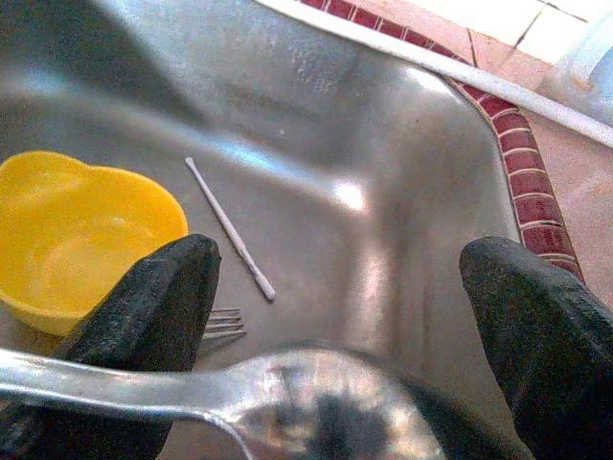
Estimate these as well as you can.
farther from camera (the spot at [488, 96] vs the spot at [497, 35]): spot at [497, 35]
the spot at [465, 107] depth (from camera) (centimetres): 23.7
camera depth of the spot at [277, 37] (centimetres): 25.7
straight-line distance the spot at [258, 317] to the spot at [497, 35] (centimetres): 29.5
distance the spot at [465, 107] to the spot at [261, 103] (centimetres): 14.6
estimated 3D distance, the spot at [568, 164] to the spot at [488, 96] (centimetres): 6.3
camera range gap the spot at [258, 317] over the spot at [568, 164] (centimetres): 4.1
